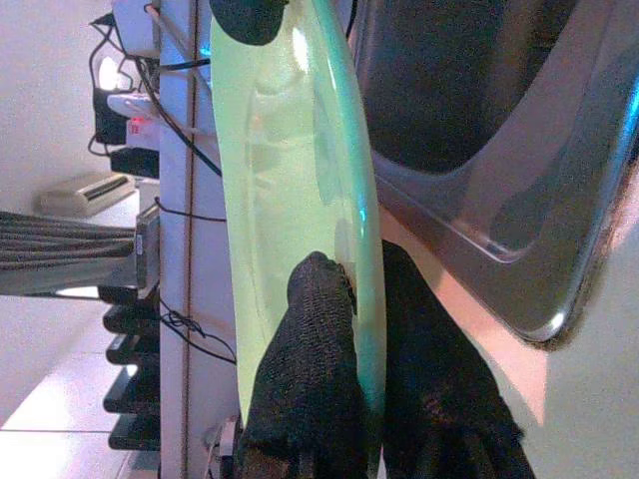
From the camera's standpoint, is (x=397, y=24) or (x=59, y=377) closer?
(x=397, y=24)

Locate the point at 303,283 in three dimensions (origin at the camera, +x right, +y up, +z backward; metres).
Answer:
(-0.003, -0.008, -0.079)

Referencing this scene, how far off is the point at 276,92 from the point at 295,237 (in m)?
0.06

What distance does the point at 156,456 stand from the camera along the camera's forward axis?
815 millimetres

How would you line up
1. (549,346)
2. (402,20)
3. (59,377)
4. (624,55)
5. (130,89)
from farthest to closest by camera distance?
(59,377) → (130,89) → (402,20) → (549,346) → (624,55)

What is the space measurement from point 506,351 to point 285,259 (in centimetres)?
10.0

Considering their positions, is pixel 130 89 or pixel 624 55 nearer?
pixel 624 55

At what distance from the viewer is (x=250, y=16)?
8.8cm

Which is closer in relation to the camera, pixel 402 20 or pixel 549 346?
pixel 549 346

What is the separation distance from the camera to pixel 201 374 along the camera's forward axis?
0.67m

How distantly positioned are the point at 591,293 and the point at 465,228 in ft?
0.24

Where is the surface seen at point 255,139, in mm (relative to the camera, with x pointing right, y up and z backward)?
(-31, 51, -195)

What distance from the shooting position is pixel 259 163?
0.650 ft

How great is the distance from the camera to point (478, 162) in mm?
180

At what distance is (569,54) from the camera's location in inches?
4.92

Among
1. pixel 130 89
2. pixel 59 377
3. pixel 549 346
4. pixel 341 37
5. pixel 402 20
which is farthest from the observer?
pixel 59 377

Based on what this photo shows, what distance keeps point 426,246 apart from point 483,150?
0.212 ft

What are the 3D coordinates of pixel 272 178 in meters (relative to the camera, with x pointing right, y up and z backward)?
(-0.022, 0.030, -0.187)

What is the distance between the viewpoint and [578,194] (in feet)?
0.39

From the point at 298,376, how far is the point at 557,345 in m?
0.10

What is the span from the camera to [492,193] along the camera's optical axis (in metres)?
0.17

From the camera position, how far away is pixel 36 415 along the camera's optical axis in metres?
0.90

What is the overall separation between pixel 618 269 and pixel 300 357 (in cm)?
9.6
